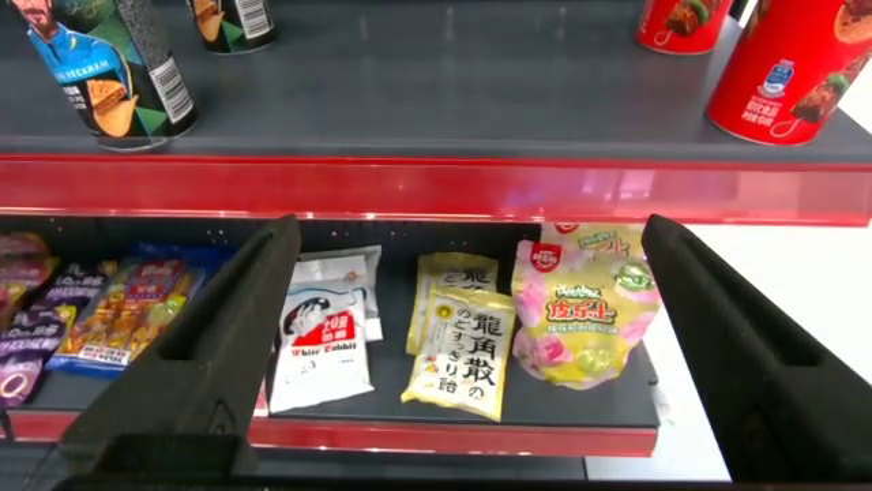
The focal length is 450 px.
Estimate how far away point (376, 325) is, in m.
0.702
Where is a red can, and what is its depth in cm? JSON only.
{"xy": [790, 68], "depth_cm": 26.0}
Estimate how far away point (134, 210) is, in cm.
30.6
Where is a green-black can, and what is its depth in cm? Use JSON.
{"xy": [104, 68], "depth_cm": 25.5}
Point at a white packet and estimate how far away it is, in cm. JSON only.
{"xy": [324, 348], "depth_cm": 65.9}
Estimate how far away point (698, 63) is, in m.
0.382
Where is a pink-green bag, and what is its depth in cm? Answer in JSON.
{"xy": [586, 306], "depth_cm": 57.3}
